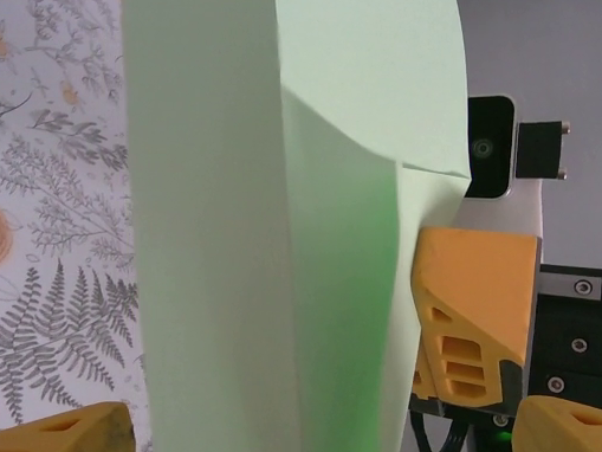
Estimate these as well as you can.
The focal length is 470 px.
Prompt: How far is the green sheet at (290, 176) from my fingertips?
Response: 5.1 cm.

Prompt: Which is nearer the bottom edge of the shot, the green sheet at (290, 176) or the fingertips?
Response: The fingertips.

